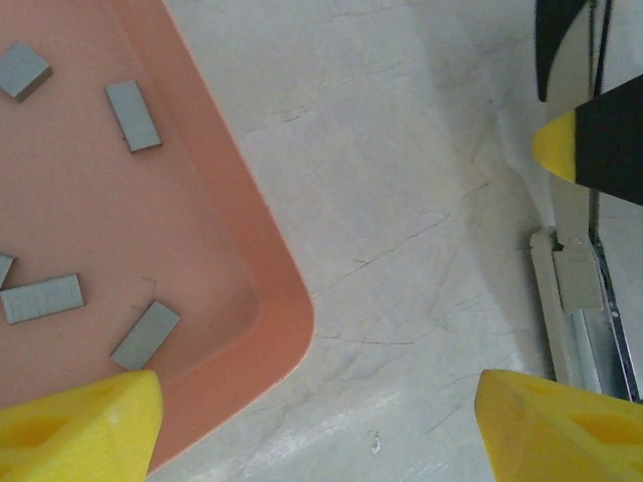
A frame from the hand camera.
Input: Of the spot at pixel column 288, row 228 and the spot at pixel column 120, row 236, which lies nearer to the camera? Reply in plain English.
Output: Of the two, the spot at pixel column 288, row 228 and the spot at pixel column 120, row 236, the one nearest the camera is the spot at pixel column 120, row 236.
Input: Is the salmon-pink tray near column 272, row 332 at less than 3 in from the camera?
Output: no
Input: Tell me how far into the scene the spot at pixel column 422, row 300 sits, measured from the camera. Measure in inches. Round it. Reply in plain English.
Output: The depth of the spot at pixel column 422, row 300 is 8 in.
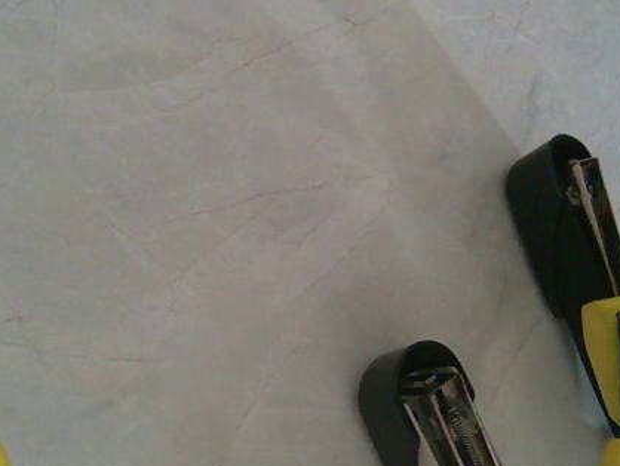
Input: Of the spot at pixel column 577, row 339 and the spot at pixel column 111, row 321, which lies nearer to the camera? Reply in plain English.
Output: Of the two, the spot at pixel column 577, row 339 and the spot at pixel column 111, row 321, the one nearest the camera is the spot at pixel column 111, row 321.
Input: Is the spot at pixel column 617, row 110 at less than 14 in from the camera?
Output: yes
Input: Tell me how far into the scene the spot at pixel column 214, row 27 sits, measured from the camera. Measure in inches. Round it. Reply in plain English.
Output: The depth of the spot at pixel column 214, row 27 is 8 in.
